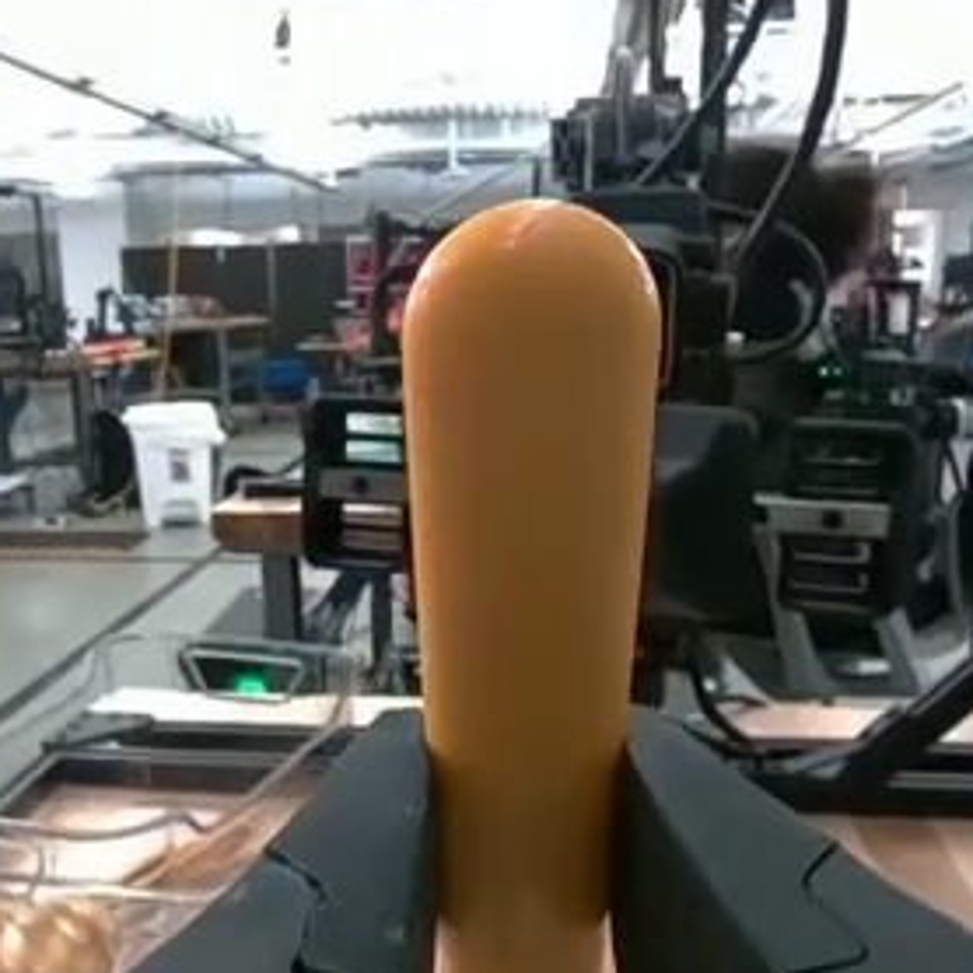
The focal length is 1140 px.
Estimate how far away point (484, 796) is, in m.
0.09
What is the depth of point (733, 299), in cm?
36.5
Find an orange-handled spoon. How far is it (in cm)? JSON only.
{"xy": [526, 635], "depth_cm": 8.7}
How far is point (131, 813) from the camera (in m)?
0.71
